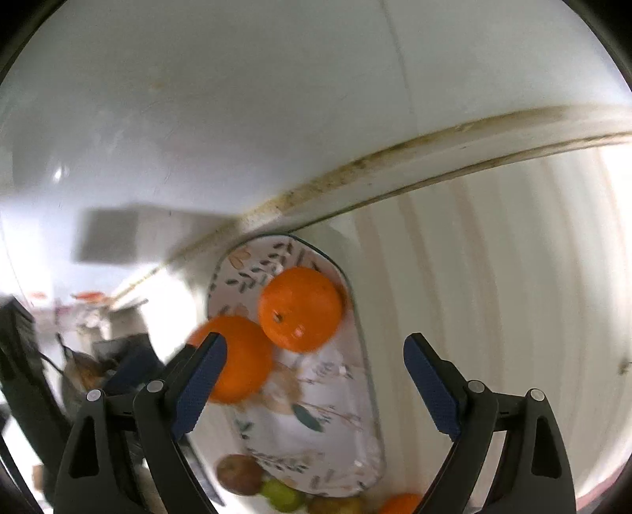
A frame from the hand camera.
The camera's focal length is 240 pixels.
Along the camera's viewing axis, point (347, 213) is 7.7 inches out.
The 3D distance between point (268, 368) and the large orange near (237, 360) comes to 1.3 inches.
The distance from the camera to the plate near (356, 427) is 7.1 inches.
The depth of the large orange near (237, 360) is 6.6 inches.
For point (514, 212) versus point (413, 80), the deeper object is point (514, 212).
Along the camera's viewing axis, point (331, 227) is 7.9 inches out.
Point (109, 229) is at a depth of 4.9 inches.
